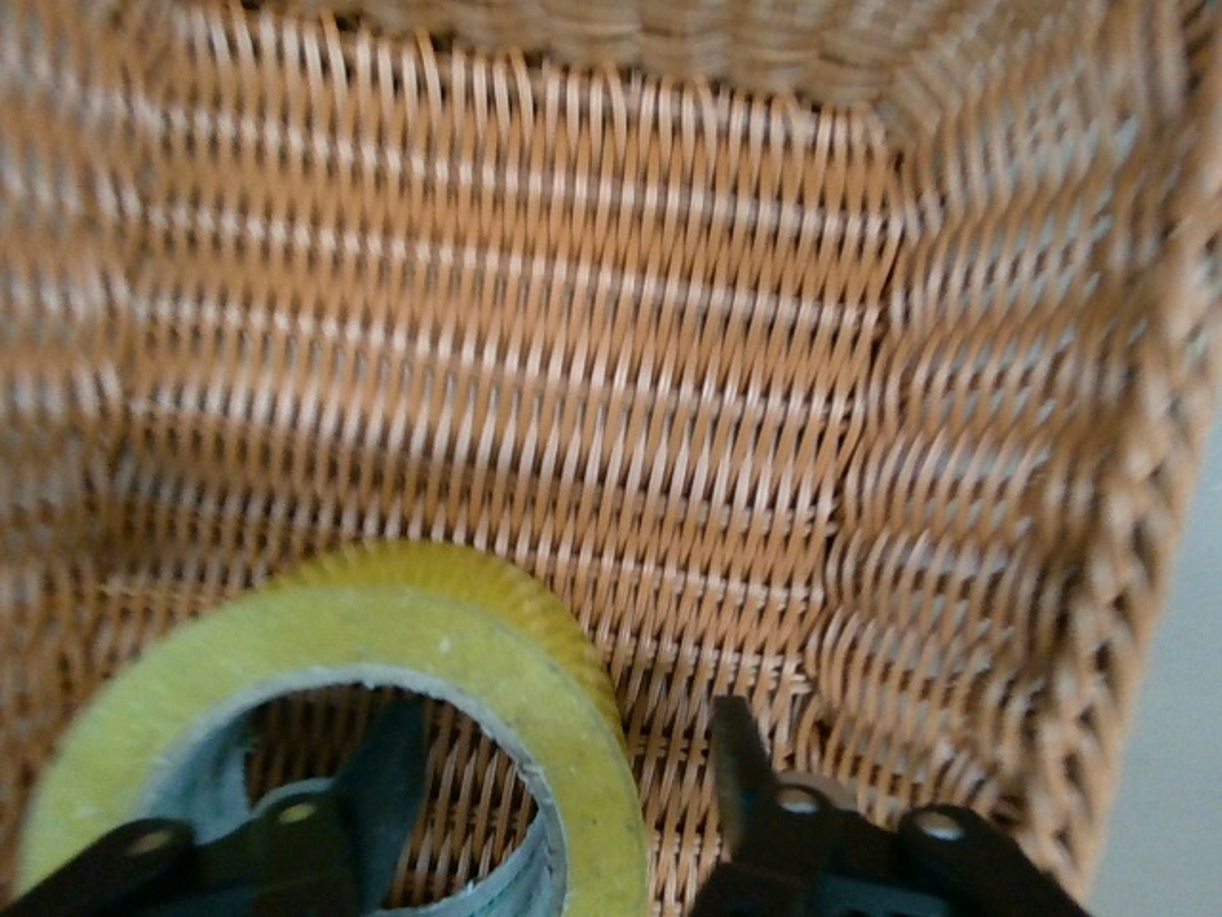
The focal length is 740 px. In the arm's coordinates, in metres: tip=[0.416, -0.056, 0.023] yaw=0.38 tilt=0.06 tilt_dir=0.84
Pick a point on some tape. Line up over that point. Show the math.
Tape: pixel (443, 621)
Spot straight below the gripper: (567, 730)
Offset right in the picture: about -0.022 m
Offset up in the picture: about 0.035 m
Picture right, in the arm's axes = (cos(yaw), sin(yaw)) = (cos(0.38), sin(0.38)) = (0.929, 0.371)
Picture up, in the arm's axes = (-sin(yaw), cos(yaw)) = (-0.371, 0.929)
Move = offset right * picture right + offset up * picture up = -0.022 * (0.929, 0.371) + 0.035 * (-0.371, 0.929) = (-0.033, 0.024) m
Goal = tip + move = (0.416, -0.056) + (-0.033, 0.024) = (0.383, -0.032) m
Distance to move = sqrt((-0.033)^2 + 0.024^2) = 0.041 m
Lined up already (within 0.02 m)? 0.041 >= 0.02, so no
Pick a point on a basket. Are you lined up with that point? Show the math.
Basket: pixel (783, 323)
Spot straight below the gripper: (567, 730)
Offset right in the picture: about 0.052 m
Offset up in the picture: about 0.090 m
Picture right, in the arm's axes = (cos(yaw), sin(yaw)) = (cos(0.38), sin(0.38)) = (0.929, 0.371)
Picture up, in the arm's axes = (-sin(yaw), cos(yaw)) = (-0.371, 0.929)
Move = offset right * picture right + offset up * picture up = 0.052 * (0.929, 0.371) + 0.090 * (-0.371, 0.929) = (0.015, 0.103) m
Goal = tip + move = (0.416, -0.056) + (0.015, 0.103) = (0.431, 0.047) m
Distance to move = sqrt(0.015^2 + 0.103^2) = 0.104 m
Lined up (within 0.02 m)? 0.104 >= 0.02, so no
